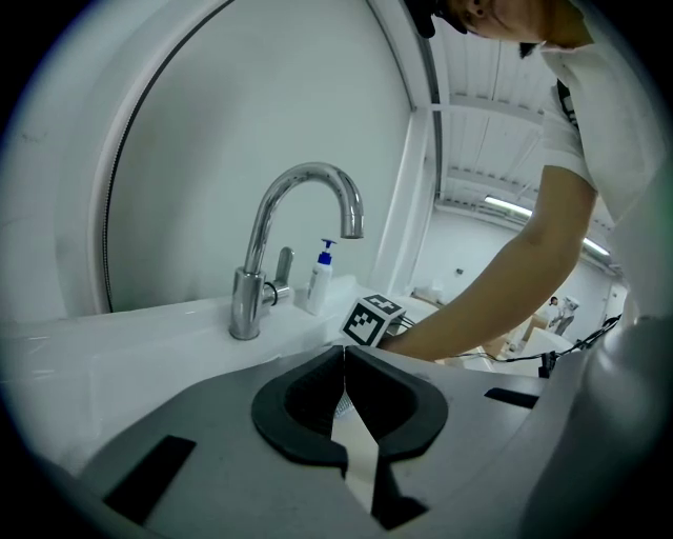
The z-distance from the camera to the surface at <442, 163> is 2.068 m.
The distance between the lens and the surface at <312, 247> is 0.527 m.
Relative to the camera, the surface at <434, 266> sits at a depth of 3.510 m.
